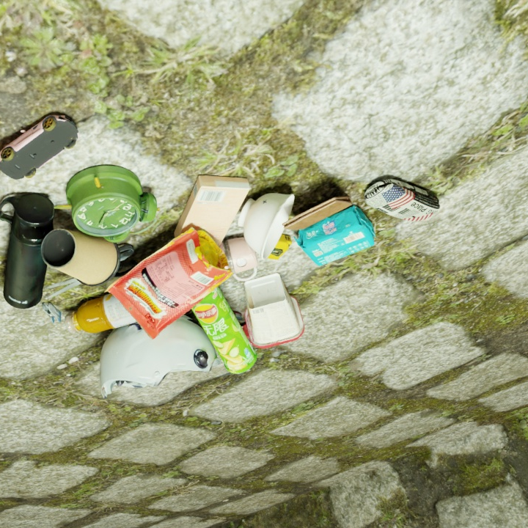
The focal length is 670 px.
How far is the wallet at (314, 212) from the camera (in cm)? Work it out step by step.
Opposite edges: (285, 229), (349, 197)
Physical size ≈ 12.0 cm
Size in pixels = √((349 - 285)² + (229 - 197)²) = 72 px
Depth = focal length · physical size / size in pixels = 670 · 12.0 / 72 = 111.7 cm
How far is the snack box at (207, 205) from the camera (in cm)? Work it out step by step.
Opposite edges: (245, 178), (217, 243)
Physical size ≈ 11.8 cm
Size in pixels = √((245 - 217)² + (243 - 178)²) = 71 px
Depth = focal length · physical size / size in pixels = 670 · 11.8 / 71 = 111.4 cm
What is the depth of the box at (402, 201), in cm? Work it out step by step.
Opposite edges: (367, 186), (436, 212)
Physical size ≈ 12.9 cm
Size in pixels = √((436 - 367)² + (212 - 186)²) = 74 px
Depth = focal length · physical size / size in pixels = 670 · 12.9 / 74 = 116.8 cm
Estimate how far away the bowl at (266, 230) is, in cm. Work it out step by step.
Opposite edges: (282, 193), (258, 258)
Physical size ≈ 11.4 cm
Size in pixels = √((282 - 258)² + (258 - 193)²) = 69 px
Depth = focal length · physical size / size in pixels = 670 · 11.4 / 69 = 110.7 cm
